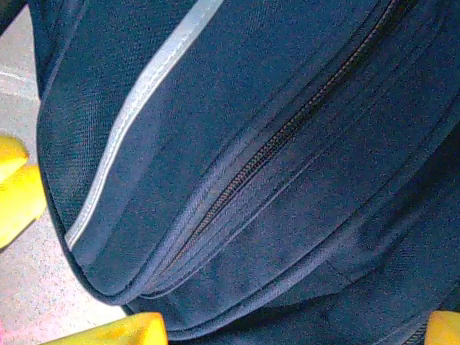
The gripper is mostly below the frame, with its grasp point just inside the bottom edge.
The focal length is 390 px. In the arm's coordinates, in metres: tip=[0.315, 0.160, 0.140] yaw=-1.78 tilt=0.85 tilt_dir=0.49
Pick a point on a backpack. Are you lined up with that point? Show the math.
Backpack: at (371, 199)
Going straight down, the gripper lands at: (383, 306)
Offset right in the image ≈ 0.007 m (measured in the arm's xy plane; from this camera angle, the point appears left of the landing spot)
Offset up in the image ≈ 0.034 m
Image right, in the arm's axes = (cos(yaw), sin(yaw)) = (cos(-1.78), sin(-1.78)) = (-0.208, -0.978)
Image up, in the arm's axes = (-sin(yaw), cos(yaw)) = (0.978, -0.208)
Move = offset right * image right + offset up * image up = 0.007 * (-0.208, -0.978) + 0.034 * (0.978, -0.208) = (0.032, -0.014) m
Target = tip + move = (0.315, 0.160) + (0.032, -0.014) = (0.347, 0.146) m
Length of the move = sqrt(0.032^2 + (-0.014)^2) = 0.035 m
Lined up (within 0.02 m)? 0.035 >= 0.02, so no
